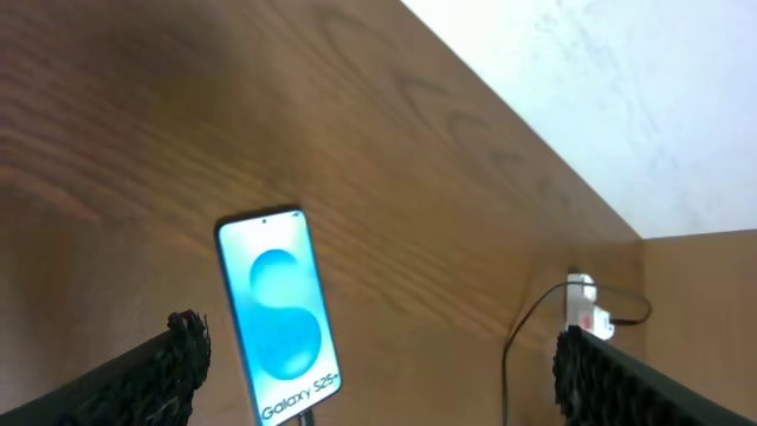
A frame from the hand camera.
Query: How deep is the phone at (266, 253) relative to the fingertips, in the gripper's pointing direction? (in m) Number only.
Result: 0.181
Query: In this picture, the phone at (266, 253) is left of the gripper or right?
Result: left
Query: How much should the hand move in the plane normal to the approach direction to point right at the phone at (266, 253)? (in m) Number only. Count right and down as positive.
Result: -0.088, 0.086
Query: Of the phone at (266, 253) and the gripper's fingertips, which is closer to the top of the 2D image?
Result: the phone at (266, 253)
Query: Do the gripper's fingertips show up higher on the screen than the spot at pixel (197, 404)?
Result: yes
